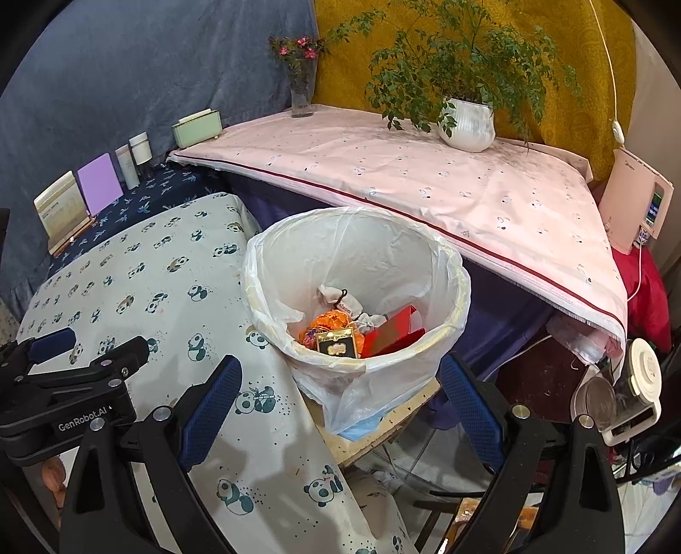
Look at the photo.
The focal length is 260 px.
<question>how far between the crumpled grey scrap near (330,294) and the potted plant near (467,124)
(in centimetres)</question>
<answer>Roughly 52.4 cm in a straight line.</answer>
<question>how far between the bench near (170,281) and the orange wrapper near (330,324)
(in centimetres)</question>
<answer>Roughly 24.6 cm in a straight line.</answer>
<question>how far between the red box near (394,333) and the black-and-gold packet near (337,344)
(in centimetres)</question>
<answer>Roughly 8.5 cm in a straight line.</answer>
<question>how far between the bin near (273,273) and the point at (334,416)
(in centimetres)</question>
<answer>Roughly 19.0 cm in a straight line.</answer>
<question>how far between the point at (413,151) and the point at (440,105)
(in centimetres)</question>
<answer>Roughly 16.1 cm in a straight line.</answer>
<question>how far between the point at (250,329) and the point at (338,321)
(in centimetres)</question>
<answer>Roughly 18.5 cm in a straight line.</answer>
